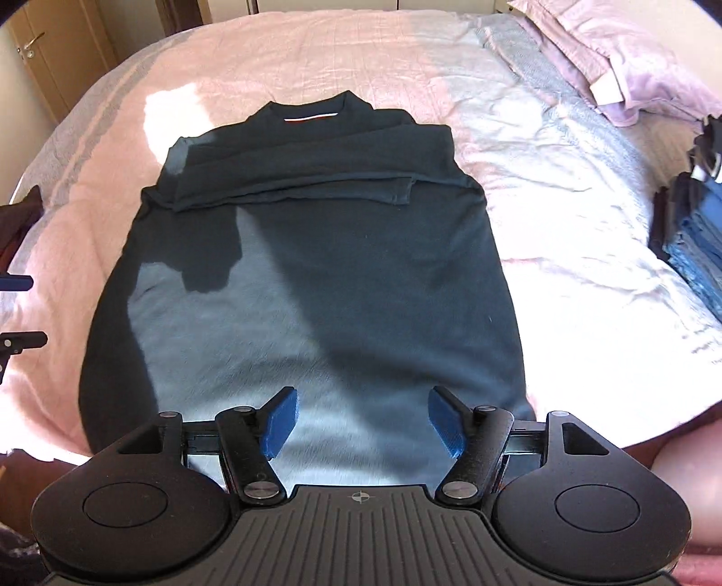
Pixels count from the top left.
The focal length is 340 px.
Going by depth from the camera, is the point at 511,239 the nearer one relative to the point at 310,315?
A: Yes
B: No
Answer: B
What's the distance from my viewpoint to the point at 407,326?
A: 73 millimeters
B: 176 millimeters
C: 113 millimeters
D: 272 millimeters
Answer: D
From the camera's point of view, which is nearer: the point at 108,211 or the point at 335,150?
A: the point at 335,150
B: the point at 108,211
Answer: A
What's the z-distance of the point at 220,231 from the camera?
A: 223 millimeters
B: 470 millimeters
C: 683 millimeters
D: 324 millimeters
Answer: D
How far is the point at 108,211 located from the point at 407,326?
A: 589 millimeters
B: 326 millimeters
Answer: A
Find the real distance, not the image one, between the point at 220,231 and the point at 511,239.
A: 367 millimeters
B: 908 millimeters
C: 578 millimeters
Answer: A
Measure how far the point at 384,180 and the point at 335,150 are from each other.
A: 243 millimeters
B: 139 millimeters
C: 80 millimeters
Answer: C
